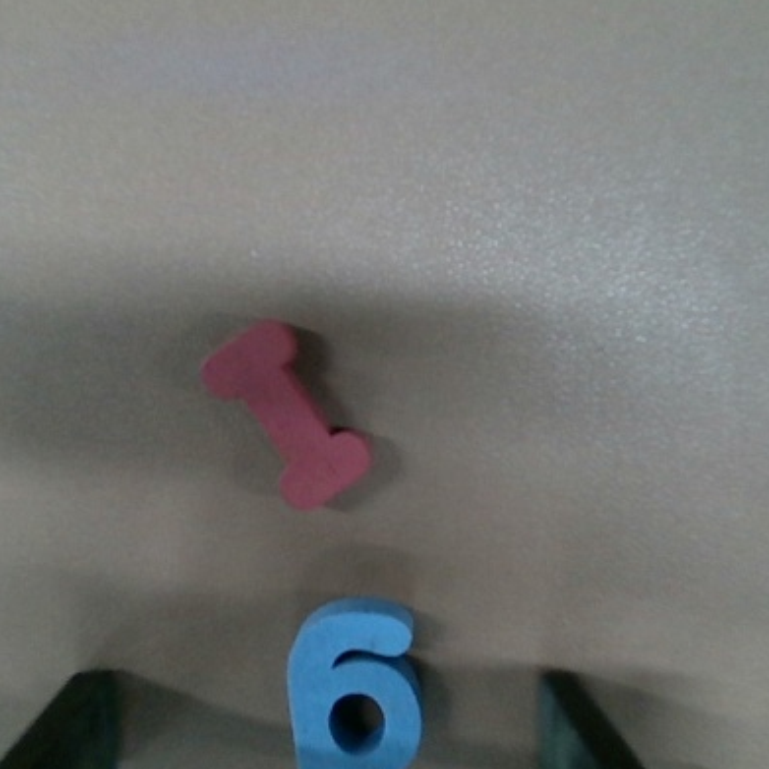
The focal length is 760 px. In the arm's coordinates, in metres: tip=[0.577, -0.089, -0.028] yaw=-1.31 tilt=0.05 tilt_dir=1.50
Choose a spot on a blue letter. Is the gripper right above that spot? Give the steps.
Blue letter: at (354, 695)
Where the gripper would land: (327, 685)
Gap right in the picture ≈ 0.008 m
Gap up in the picture ≈ 0.008 m
Picture right, in the arm's axes = (cos(yaw), sin(yaw)) = (cos(-1.31), sin(-1.31)) = (0.258, -0.966)
Picture up, in the arm's axes = (-sin(yaw), cos(yaw)) = (0.966, 0.258)
Move = gap right × picture right + gap up × picture up = 0.008 × (0.258, -0.966) + 0.008 × (0.966, 0.258) = (0.010, -0.006) m
Target = tip + move = (0.577, -0.089) + (0.010, -0.006) = (0.587, -0.095) m
Length of the move = √(0.010² + (-0.006)²) = 0.012 m
Lined up (within 0.02 m)? 0.012 < 0.02, so yes
